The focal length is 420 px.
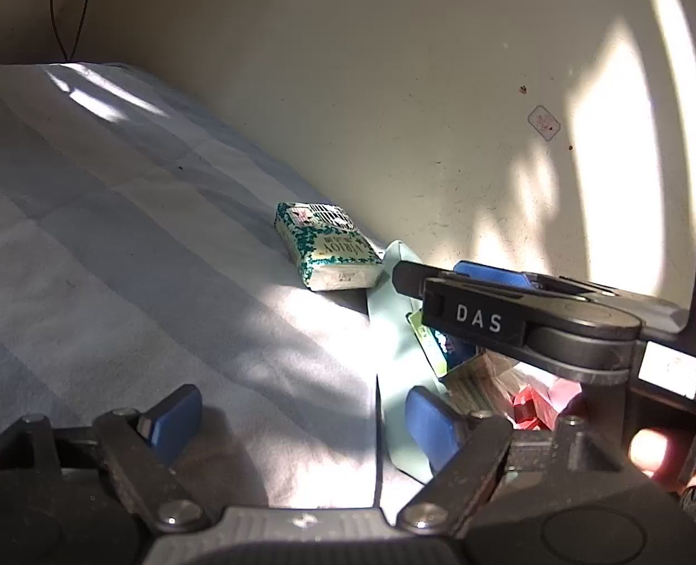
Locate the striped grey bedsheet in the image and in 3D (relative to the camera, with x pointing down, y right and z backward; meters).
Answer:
(33, 249), at (-0.017, -0.141, -0.149)

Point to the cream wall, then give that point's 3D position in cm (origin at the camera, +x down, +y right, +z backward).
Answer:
(368, 77), at (-21.0, 2.5, -39.1)

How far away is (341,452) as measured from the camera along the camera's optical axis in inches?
7.44

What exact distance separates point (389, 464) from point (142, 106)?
35.3 cm

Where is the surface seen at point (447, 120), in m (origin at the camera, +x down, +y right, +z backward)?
(-0.166, 0.105, -0.399)

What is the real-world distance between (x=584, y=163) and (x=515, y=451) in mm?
407

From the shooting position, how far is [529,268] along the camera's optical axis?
1.485 feet

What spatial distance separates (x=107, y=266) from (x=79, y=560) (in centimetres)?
16.2

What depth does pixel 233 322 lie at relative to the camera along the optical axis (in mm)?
206

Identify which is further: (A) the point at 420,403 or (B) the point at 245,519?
(A) the point at 420,403

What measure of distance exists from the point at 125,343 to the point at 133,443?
89mm

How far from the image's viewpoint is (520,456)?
0.091m

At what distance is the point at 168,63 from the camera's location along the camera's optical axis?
0.404 metres

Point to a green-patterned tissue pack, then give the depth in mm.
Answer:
(328, 245), 284 mm

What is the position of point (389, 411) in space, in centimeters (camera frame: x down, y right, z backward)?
(6.9, 2.3, -21.7)

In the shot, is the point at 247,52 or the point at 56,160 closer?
the point at 56,160

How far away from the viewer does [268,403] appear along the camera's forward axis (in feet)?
0.596

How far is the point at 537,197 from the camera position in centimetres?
41.7

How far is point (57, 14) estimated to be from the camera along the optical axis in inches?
13.60

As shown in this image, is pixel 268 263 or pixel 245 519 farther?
pixel 268 263
